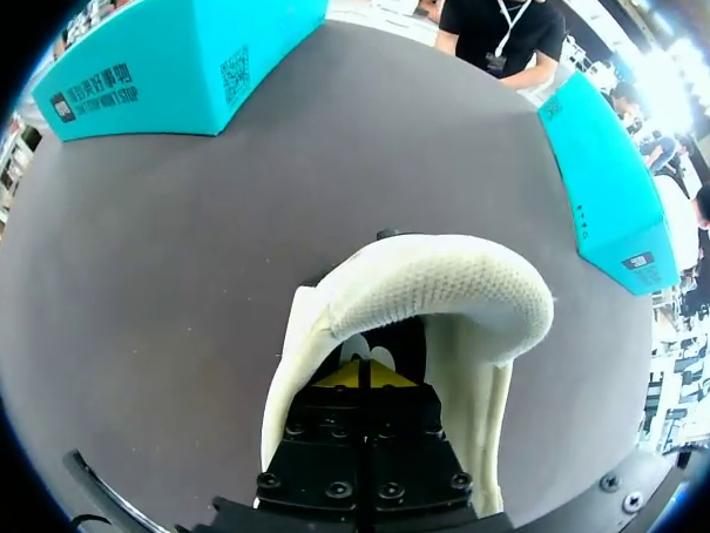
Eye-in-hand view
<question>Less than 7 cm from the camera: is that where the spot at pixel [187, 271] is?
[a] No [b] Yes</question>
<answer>a</answer>
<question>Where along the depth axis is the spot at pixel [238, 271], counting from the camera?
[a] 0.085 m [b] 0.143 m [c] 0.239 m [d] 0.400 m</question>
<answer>b</answer>
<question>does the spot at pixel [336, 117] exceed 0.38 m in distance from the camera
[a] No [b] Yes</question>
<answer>a</answer>
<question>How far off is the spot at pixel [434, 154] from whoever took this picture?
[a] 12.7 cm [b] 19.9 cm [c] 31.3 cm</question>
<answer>b</answer>
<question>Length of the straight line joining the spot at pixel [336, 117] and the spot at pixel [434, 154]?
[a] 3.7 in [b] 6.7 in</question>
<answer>a</answer>
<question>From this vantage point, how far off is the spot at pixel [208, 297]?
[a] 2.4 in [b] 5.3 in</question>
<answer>b</answer>
